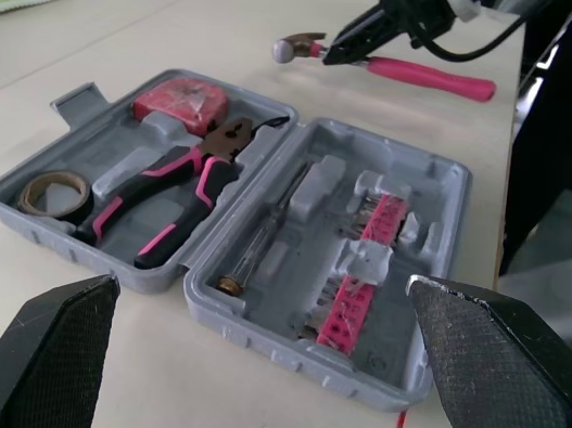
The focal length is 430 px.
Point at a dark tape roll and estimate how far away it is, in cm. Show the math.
Location: (76, 214)
Edge pixels: (24, 187), (92, 202)
Apparent span = √((92 - 24)² + (202 - 187)²) = 70 px
True span ≈ 4.0 cm
Distance from the camera = focal length × true span / apparent span = 430 × 4.0 / 70 = 24.6 cm
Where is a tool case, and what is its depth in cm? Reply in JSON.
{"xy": [107, 147], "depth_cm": 29.4}
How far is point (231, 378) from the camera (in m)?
0.195
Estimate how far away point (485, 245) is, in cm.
27.4
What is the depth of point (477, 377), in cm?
7.6
